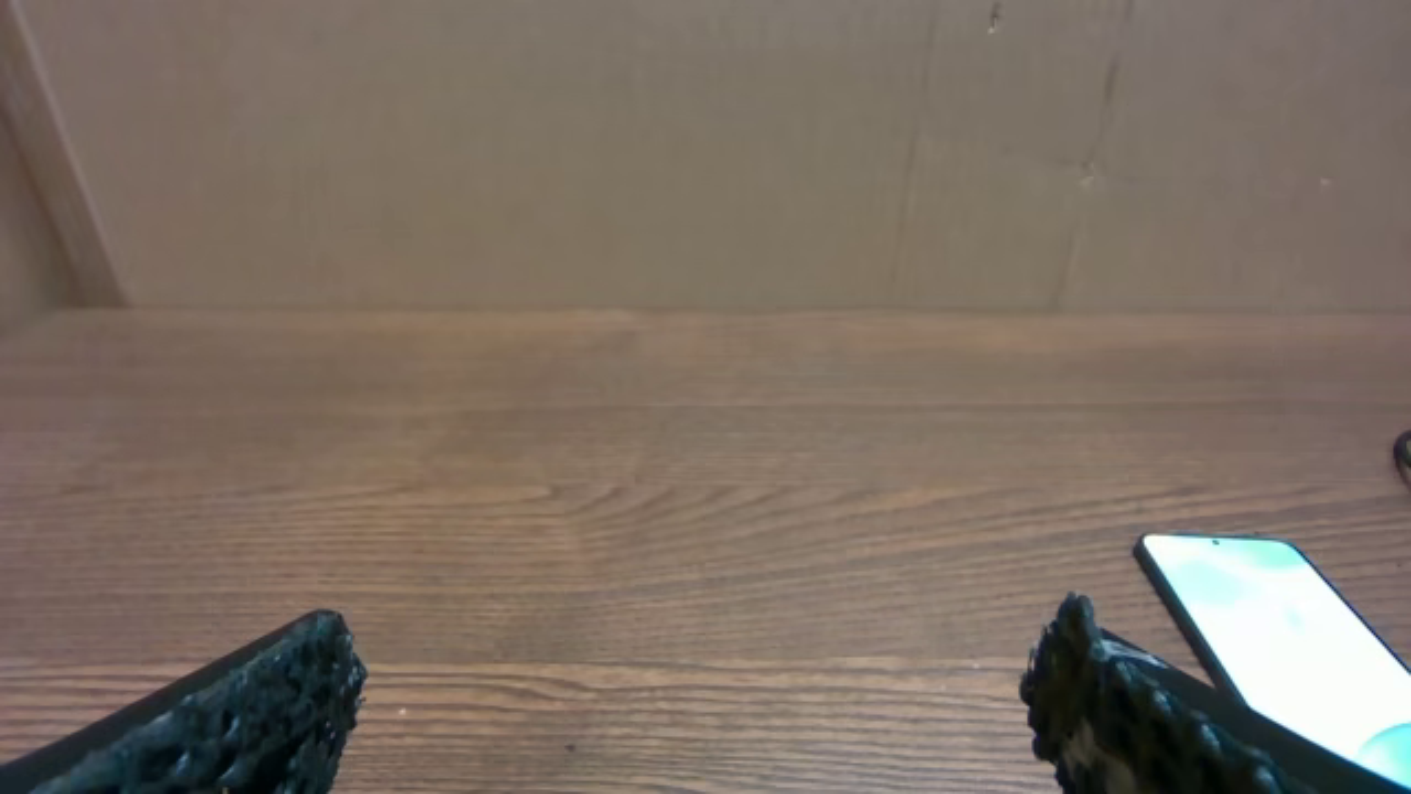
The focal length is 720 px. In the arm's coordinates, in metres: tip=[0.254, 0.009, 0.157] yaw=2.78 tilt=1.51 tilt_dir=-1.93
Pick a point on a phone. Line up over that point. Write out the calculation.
Phone: at (1290, 651)
Going straight down, the gripper lands: below the image
Offset right in the image ≈ 0.248 m
Offset up in the image ≈ 0.140 m
Image right, in the arm's axes = (cos(yaw), sin(yaw)) = (cos(2.78), sin(2.78)) = (-0.935, 0.354)
Image up, in the arm's axes = (-sin(yaw), cos(yaw)) = (-0.354, -0.935)
Move = offset right × image right + offset up × image up = 0.248 × (-0.935, 0.354) + 0.140 × (-0.354, -0.935) = (-0.281, -0.043) m
New position = tip + move = (0.254, 0.009) + (-0.281, -0.043) = (-0.027, -0.034) m
Length of the move = √((-0.281)² + (-0.043)²) = 0.284 m
Lined up to begin with (within 0.02 m)? 0.284 ≥ 0.02, so no
